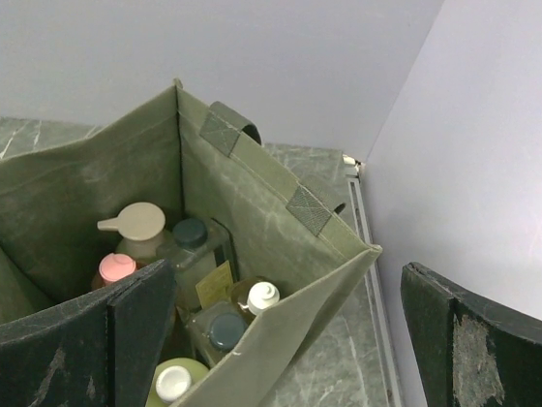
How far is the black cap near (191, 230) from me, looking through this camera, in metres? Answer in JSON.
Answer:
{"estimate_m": 0.408}
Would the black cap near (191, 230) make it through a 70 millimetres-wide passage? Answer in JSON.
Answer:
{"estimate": true}
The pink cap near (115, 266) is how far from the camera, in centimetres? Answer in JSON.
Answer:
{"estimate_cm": 34.1}
